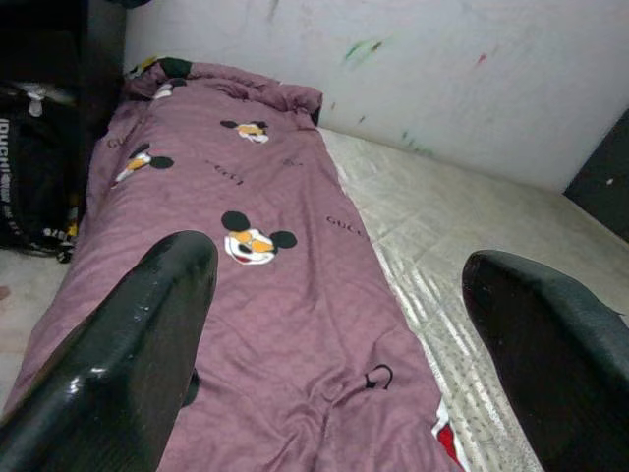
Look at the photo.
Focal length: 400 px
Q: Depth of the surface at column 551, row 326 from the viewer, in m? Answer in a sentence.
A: The distance between the lens and the surface at column 551, row 326 is 0.069 meters.
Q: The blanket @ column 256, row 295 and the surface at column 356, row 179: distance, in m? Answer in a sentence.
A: A straight line from the blanket @ column 256, row 295 to the surface at column 356, row 179 would be 0.642 meters long.
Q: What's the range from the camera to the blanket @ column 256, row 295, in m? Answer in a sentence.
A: From the lens, the blanket @ column 256, row 295 is about 0.588 meters away.
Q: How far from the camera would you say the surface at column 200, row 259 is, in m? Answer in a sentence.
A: From the lens, the surface at column 200, row 259 is about 0.091 meters away.
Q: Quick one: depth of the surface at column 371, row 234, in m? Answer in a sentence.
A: Relative to the camera, the surface at column 371, row 234 sits at a depth of 0.913 meters.
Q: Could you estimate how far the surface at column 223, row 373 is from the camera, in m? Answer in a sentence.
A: The surface at column 223, row 373 appears at a camera distance of 0.467 meters.
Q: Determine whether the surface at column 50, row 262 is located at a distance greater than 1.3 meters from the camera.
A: No.
